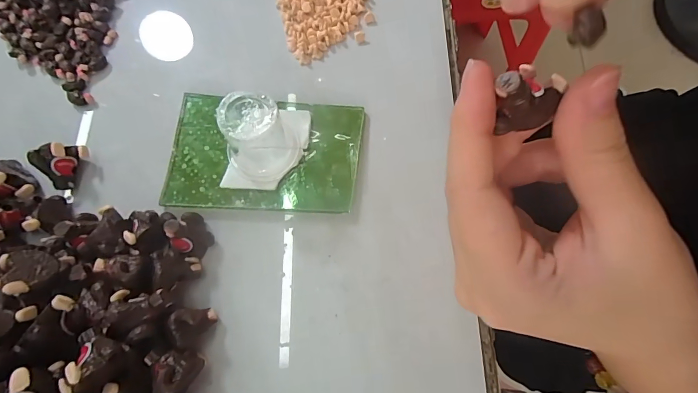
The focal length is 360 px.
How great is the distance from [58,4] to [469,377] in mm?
314

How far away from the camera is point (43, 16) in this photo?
0.22m

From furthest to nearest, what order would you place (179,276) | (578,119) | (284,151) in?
(284,151) → (179,276) → (578,119)

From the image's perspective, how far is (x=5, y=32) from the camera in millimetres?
223

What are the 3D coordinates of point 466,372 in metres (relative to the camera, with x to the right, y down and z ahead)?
(0.056, 0.084, 0.171)

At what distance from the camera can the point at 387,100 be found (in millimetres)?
219

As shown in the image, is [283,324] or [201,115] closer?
[283,324]

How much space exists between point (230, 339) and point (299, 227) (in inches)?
2.50

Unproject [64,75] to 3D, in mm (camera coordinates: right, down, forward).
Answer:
(-170, -73, 216)

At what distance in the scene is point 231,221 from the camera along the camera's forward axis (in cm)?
19.3

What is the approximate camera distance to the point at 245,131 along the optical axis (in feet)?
0.54

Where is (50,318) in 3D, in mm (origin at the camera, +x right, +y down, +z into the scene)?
(-119, 49, 144)

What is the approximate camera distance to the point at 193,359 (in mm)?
159

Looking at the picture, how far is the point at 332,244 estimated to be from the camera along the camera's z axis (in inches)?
7.50

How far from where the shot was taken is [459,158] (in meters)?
0.11

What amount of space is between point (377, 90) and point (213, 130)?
0.10 metres

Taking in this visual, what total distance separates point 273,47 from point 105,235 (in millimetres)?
182

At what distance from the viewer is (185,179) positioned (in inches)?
7.66

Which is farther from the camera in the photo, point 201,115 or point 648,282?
point 201,115

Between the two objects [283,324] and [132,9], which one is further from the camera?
[132,9]

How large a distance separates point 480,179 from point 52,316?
0.17 m

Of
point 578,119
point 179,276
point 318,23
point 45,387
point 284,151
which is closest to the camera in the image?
point 578,119

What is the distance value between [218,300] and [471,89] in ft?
0.49
